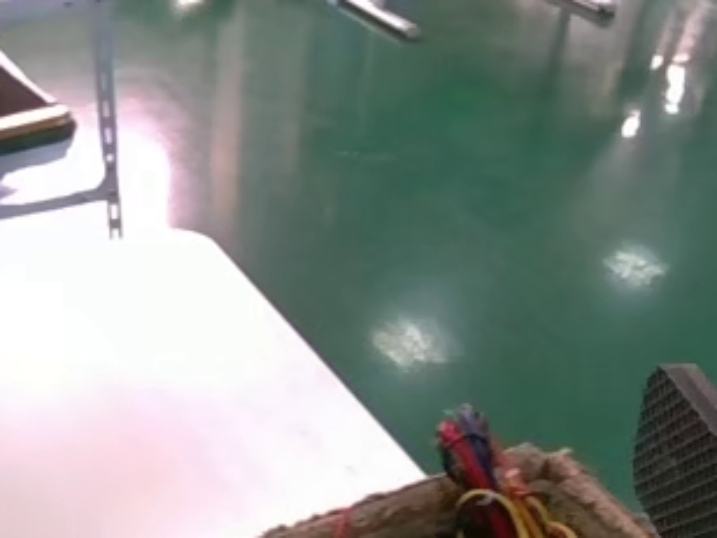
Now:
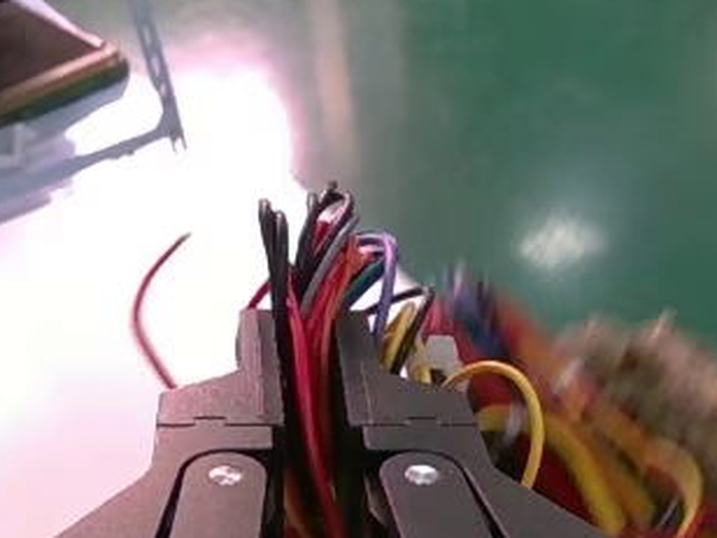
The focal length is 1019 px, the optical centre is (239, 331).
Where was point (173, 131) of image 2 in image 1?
[111, 196]
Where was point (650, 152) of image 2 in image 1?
[514, 280]
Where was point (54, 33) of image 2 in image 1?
[8, 81]
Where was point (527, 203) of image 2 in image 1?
[404, 307]
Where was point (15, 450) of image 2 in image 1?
[9, 464]
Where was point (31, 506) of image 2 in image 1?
[25, 512]
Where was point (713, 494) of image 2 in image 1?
out of view
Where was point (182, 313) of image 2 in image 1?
[153, 370]
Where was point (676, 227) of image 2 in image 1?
[527, 349]
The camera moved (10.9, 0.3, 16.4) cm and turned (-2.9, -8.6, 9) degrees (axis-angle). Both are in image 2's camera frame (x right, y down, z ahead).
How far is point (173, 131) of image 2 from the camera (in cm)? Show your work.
Same point in image 1: (111, 196)
Lens distortion: small
Corrected for the turn = (111, 196) rotated by (2.9, 8.6, -9) degrees = (240, 154)
Disparity in x = 240 − 173 = 67 px
Pixels from centre = 240 − 239 = 1 px
Depth = (focal length × move right − pixels from centre × move ahead) ÷ disparity = (1019 × 10.9 − 1 × 16.4) ÷ 67 = (11107.1 − 16.4) ÷ 67 = 11090.7 ÷ 67 = 165.5 cm
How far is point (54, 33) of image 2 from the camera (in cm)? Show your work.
Same point in image 1: (8, 81)
Lens distortion: small
Corrected for the turn = (8, 81) rotated by (2.9, 8.6, -9) degrees = (123, 60)
Disparity in x = 123 − 54 = 69 px
Pixels from centre = 123 − 239 = -116 px
Depth = (focal length × move right − pixels from centre × move ahead) ÷ disparity = (1019 × 10.9 − (-116) × 16.4) ÷ 69 = (11107.1 − (-1902.4)) ÷ 69 = 13009.5 ÷ 69 = 188.5 cm
